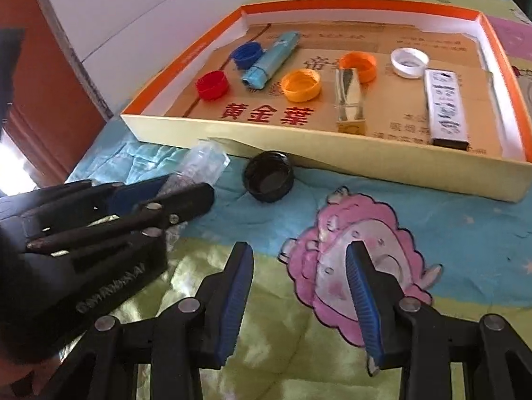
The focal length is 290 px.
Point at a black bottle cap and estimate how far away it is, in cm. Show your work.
Location: (269, 173)
Endpoints: (268, 151), (268, 202)
Apparent span = 202 − 151 = 51 px
True span ≈ 3.2 cm
Depth = focal length × true span ÷ apparent span = 290 × 3.2 ÷ 51 = 18.2 cm
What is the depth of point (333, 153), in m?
0.161
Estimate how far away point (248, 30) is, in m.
0.352
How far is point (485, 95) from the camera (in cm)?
19.4
